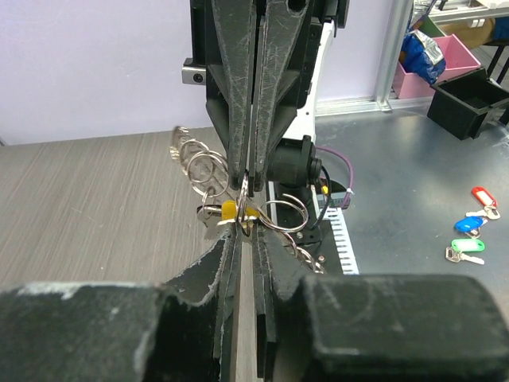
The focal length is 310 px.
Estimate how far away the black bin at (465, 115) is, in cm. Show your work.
Real span ≈ 12.0 cm
Edges: (445, 81), (486, 122)
Span in the image = √((486 - 445)² + (122 - 81)²) = 58 px
Distance = focal length × real span / span in the image = 310 × 12.0 / 58 = 64.1 cm
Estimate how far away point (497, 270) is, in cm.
46.3
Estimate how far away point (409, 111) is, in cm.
72.9
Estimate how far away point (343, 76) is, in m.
0.732
